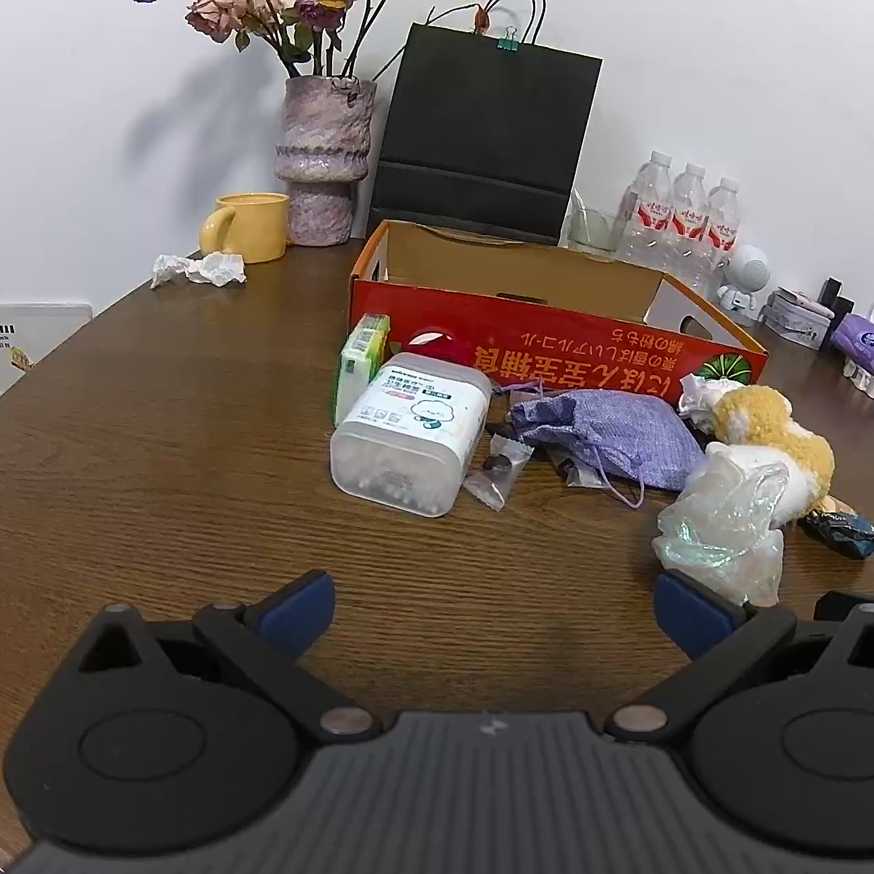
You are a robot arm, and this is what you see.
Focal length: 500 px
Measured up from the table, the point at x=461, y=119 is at 8 inches.
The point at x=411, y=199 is 3 inches above the table.
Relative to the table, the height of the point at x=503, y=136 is 7 inches.
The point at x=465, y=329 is 2 inches above the table.
